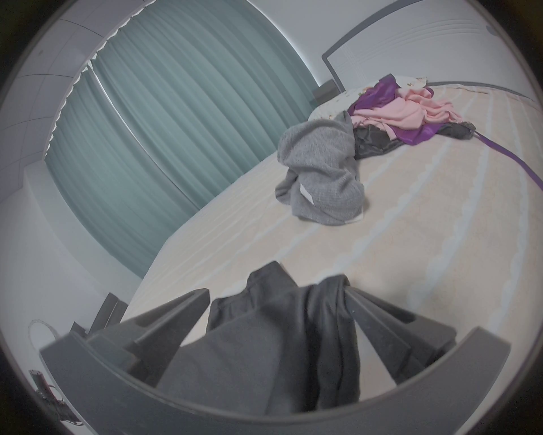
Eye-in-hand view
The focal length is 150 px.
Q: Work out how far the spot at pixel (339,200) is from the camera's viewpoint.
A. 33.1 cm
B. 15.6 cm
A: B. 15.6 cm
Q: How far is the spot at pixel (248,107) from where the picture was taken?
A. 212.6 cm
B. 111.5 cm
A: B. 111.5 cm
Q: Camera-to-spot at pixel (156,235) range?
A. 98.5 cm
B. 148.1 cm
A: B. 148.1 cm
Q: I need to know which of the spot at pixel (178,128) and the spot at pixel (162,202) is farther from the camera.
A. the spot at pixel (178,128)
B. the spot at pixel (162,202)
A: B. the spot at pixel (162,202)
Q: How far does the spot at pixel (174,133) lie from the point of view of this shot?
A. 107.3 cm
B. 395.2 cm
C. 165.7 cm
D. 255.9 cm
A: A. 107.3 cm
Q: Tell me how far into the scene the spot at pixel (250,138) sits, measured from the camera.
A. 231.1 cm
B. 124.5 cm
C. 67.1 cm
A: B. 124.5 cm
